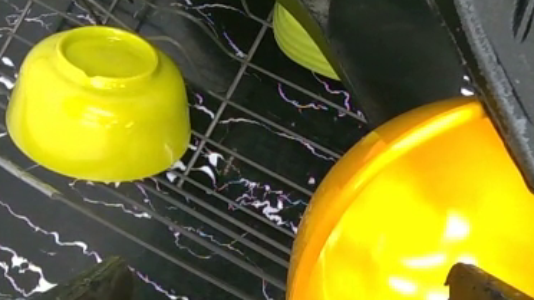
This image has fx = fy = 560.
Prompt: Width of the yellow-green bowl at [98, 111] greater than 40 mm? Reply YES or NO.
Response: YES

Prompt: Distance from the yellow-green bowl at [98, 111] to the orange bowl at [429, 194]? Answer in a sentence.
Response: Measured in 3D, the distance from the orange bowl at [429, 194] to the yellow-green bowl at [98, 111] is 203 mm.

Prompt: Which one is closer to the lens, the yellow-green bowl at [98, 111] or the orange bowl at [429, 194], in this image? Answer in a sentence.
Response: Checking the yellow-green bowl at [98, 111] against the orange bowl at [429, 194], the one with less depth is the orange bowl.

